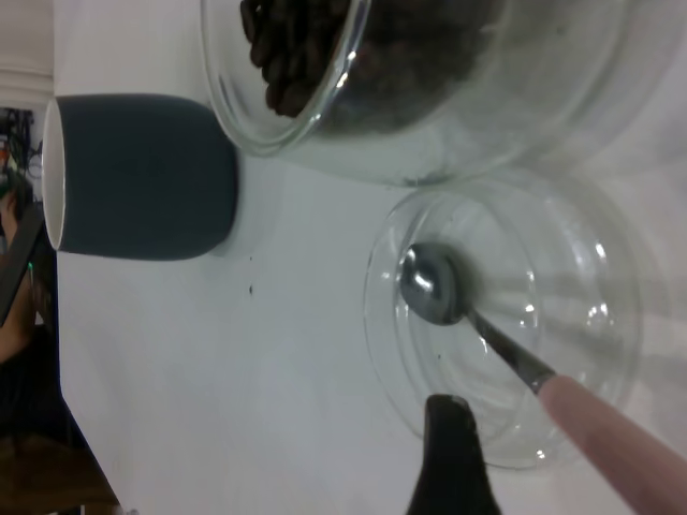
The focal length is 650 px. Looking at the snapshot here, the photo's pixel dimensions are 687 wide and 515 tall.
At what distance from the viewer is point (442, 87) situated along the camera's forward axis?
14.9 centimetres

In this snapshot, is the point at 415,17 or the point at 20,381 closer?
the point at 415,17

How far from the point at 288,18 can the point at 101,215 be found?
0.637 ft

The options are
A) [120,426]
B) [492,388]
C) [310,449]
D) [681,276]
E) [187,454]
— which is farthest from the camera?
[120,426]

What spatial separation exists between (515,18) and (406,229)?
97 mm

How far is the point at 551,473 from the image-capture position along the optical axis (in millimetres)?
186

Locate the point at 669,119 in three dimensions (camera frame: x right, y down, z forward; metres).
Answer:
(0.077, -0.033, 0.153)

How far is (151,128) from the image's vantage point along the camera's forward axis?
338mm

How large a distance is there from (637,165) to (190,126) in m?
0.250

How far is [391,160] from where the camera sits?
245mm

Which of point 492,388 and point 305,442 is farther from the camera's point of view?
point 305,442

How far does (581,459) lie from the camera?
177 millimetres

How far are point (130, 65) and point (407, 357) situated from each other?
1.386ft

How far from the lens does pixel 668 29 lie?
0.153m

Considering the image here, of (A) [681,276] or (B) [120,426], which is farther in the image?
(B) [120,426]

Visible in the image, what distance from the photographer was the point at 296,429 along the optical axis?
0.319 metres

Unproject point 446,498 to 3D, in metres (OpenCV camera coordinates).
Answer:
(0.015, 0.032, 0.089)

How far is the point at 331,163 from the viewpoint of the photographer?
0.283 meters

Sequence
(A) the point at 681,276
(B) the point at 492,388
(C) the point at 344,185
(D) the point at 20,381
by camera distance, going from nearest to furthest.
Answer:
(A) the point at 681,276 → (B) the point at 492,388 → (C) the point at 344,185 → (D) the point at 20,381

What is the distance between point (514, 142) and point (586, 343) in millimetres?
61

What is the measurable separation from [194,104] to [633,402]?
0.942 ft

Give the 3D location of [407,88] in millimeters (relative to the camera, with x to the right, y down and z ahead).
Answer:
(15, -38, 143)

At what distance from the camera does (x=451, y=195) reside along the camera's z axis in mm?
217
